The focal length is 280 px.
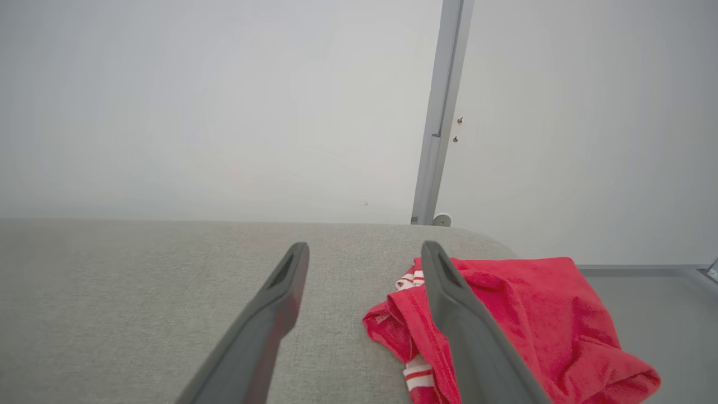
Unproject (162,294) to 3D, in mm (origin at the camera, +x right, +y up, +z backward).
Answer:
(-198, -72, -274)

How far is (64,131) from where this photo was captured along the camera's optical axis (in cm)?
48.8

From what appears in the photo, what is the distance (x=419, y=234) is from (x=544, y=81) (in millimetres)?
434

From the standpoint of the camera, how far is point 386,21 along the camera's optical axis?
1.426 feet

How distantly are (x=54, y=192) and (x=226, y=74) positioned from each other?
45.5 cm

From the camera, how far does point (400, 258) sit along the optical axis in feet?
1.151

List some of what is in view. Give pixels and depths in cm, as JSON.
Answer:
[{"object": "garment", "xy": [521, 315], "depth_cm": 21.2}]

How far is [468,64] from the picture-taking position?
52.3cm

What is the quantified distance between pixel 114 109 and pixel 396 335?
1.976 feet

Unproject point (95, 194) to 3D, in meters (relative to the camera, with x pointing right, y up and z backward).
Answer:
(-0.542, 0.057, -0.552)

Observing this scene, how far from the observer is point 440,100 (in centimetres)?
54.9

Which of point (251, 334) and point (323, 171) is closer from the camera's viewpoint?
point (251, 334)

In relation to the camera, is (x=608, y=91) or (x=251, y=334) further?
(x=608, y=91)

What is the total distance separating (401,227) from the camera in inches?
17.14

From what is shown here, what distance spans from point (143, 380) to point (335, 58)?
1.592 feet

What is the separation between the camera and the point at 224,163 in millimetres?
536

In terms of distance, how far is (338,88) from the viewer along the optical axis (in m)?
0.481

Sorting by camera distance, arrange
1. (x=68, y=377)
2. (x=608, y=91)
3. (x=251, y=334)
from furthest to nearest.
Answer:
1. (x=608, y=91)
2. (x=68, y=377)
3. (x=251, y=334)
